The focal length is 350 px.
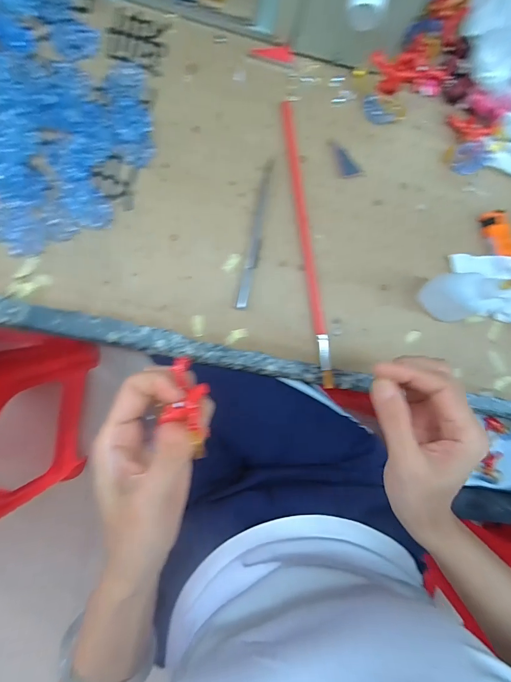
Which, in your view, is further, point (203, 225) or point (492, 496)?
point (492, 496)

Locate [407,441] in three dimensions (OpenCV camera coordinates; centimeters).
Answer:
(9.9, 6.6, 23.1)

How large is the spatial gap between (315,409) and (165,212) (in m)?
0.277

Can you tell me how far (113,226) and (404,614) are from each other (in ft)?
1.179

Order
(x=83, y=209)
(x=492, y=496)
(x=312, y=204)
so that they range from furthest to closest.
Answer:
(x=492, y=496) > (x=312, y=204) > (x=83, y=209)

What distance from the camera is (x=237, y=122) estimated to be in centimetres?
31.8

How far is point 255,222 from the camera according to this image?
12.63 inches

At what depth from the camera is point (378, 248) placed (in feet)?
1.104

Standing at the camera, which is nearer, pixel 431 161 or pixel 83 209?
pixel 83 209

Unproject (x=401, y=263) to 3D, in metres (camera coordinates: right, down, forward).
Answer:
(0.139, -0.074, 0.338)

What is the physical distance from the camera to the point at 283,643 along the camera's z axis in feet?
0.743

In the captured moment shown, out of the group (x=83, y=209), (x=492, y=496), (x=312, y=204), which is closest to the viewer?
(x=83, y=209)

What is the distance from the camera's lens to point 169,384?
0.689 ft

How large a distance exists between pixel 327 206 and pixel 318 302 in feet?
0.292

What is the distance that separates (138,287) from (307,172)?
18.6 cm

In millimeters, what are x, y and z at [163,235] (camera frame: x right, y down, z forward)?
(-82, -94, 314)

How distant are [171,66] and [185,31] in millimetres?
33

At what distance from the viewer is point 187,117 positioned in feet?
1.026

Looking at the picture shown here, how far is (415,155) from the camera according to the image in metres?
0.338

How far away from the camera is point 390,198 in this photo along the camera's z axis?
337 millimetres

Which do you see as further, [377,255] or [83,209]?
[377,255]

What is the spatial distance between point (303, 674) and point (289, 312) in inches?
9.78

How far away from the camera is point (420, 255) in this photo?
13.32 inches
